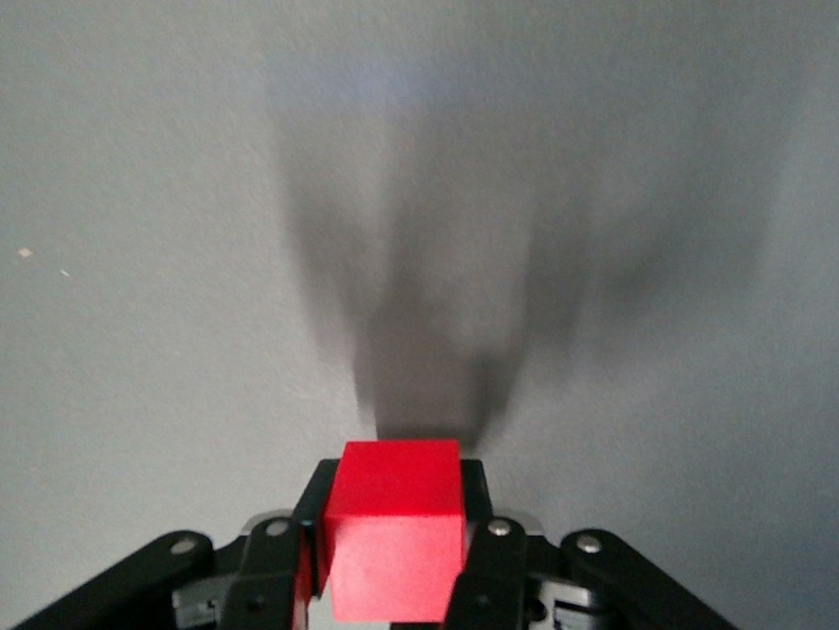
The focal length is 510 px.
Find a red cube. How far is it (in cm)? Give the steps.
Pixel: (395, 521)
Edge pixels: (325, 533), (463, 530)
Size in pixels = √((463 − 325)² + (533 − 530)²) = 138 px
Real size ≈ 3.3 cm
Depth = focal length × real size ÷ size in pixels = 510 × 3.3 ÷ 138 = 12.2 cm
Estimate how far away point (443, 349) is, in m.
0.16
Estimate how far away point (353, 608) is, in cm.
12.7
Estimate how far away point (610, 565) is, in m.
0.10
